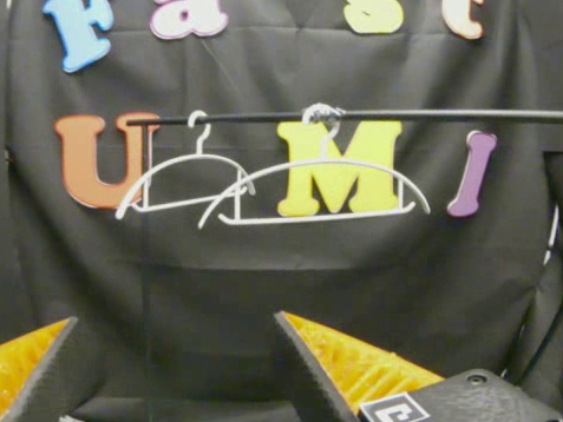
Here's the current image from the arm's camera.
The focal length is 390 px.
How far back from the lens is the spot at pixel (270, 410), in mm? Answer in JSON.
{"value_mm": 1133}
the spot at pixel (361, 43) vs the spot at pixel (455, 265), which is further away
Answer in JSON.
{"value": "spot at pixel (455, 265)"}
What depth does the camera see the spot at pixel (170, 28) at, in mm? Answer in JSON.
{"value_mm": 900}
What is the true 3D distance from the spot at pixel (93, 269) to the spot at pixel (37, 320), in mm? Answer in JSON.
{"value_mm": 308}
